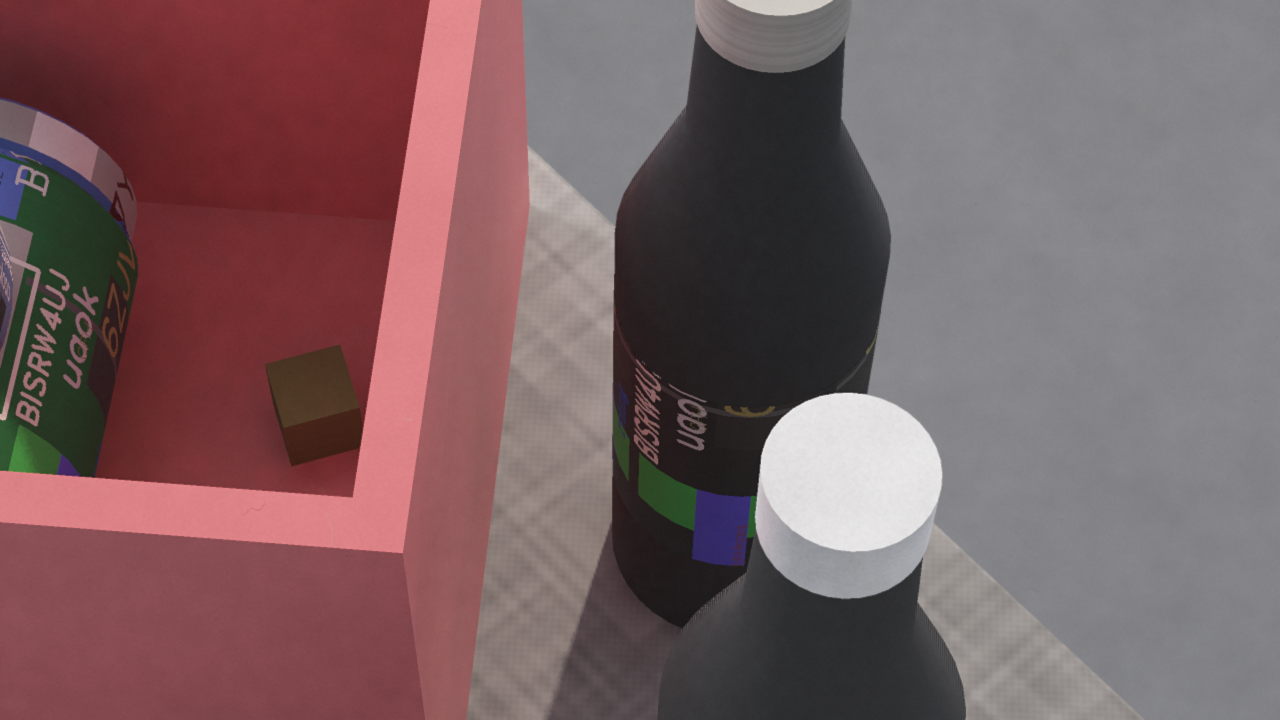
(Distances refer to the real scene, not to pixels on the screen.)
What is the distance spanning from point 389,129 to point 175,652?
0.20 meters

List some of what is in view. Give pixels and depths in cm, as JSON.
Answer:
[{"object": "block", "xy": [315, 405], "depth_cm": 68.4}]

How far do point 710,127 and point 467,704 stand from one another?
0.20 meters

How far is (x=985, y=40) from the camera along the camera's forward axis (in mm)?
1858

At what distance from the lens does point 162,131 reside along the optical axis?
2.336 ft

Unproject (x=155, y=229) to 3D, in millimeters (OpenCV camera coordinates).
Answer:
(-135, -36, 737)

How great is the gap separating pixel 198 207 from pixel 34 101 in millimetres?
58

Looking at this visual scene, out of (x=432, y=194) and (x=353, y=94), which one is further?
(x=353, y=94)

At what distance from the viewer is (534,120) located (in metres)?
1.82

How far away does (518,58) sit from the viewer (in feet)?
2.21

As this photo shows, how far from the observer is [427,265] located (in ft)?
1.74

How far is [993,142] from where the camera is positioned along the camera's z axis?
71.32 inches

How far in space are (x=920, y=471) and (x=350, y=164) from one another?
31.5 centimetres

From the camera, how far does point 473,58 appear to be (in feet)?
1.84

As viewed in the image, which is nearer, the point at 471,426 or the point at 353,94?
the point at 471,426

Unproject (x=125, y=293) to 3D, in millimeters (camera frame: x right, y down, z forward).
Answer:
(-130, -17, 670)

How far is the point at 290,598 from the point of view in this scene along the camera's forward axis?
0.52m

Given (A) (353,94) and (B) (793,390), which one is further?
(A) (353,94)
